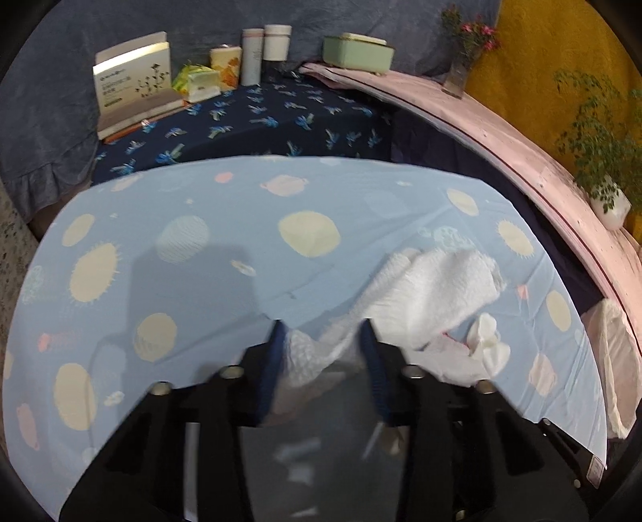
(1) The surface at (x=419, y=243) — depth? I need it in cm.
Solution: 20.2
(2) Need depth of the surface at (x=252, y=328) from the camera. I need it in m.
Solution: 0.139
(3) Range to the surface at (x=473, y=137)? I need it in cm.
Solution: 36.8
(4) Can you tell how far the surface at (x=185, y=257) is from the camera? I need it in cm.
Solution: 16.3
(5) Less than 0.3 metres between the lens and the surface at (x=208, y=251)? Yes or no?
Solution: Yes
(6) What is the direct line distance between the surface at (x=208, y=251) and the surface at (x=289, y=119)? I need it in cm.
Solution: 36.0
